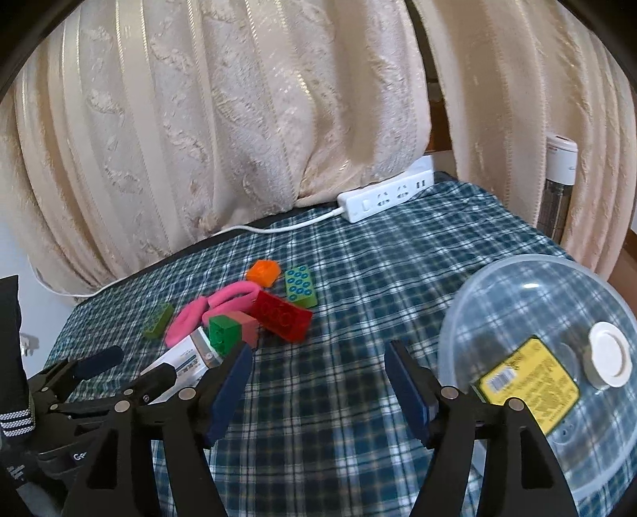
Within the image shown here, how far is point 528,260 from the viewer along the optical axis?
177mm

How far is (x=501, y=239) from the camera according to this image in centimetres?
25.4

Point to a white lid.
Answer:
(609, 360)

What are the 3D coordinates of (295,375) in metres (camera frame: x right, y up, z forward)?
(-0.022, -0.083, 0.202)

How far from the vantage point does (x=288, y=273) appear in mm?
295

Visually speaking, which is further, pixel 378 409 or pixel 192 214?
pixel 192 214

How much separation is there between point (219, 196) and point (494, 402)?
0.482 meters

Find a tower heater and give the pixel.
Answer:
(557, 186)

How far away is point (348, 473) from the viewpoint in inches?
5.02

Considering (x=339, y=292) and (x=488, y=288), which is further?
(x=339, y=292)

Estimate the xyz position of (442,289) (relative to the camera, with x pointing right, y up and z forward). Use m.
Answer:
(0.124, -0.009, 0.227)

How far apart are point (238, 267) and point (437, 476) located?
371mm

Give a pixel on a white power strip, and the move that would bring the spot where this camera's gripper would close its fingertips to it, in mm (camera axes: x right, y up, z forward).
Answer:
(384, 201), offset (104, 166, 248)

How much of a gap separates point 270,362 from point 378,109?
340mm

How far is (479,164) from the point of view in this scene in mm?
408

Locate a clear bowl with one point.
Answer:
(517,286)

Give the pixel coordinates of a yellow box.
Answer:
(529, 395)

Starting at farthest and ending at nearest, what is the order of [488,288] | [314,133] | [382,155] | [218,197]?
[218,197] → [314,133] → [382,155] → [488,288]

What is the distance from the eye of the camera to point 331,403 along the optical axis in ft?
0.570

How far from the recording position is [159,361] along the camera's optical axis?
224 millimetres

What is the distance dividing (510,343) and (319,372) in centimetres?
17.1

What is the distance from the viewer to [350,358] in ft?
0.660
